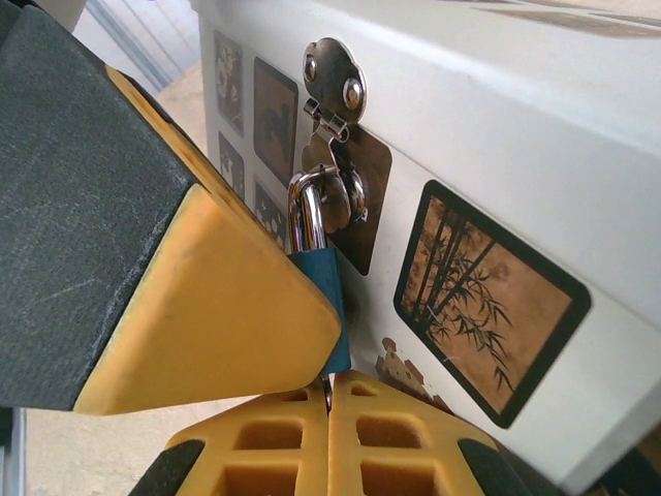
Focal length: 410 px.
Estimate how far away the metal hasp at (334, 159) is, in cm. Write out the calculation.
Physical size ≈ 3.7 cm
Edge pixels: (333, 39), (335, 230)
Size in the image = √((335 - 333)² + (230 - 39)²) = 191 px
Distance = focal length · physical size / size in the image = 410 · 3.7 / 191 = 7.9 cm
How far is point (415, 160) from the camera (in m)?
0.06
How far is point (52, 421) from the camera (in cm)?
29.6
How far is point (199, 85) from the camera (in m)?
0.51
